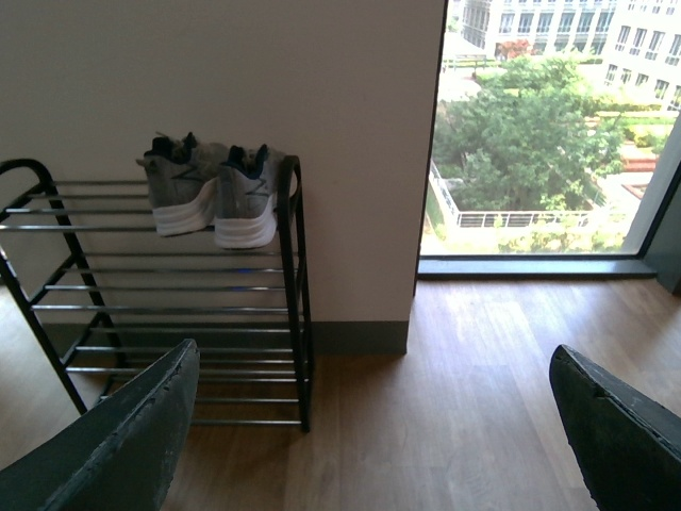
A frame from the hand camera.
What distance is the spot at pixel [608, 146] from the camera at?
Answer: 1133 mm
Quick one: depth of the spot at pixel [520, 157]?
Answer: 1141 mm
How far is the spot at pixel [600, 97] from where the picture was taken?
Answer: 1062 mm
Does the spot at pixel [518, 300] sit beyond the 620 mm mark from the camera? Answer yes or no.
Answer: Yes
Is the spot at pixel [494, 357] more than 500 mm from where the picture was taken? Answer yes or no.
Answer: Yes
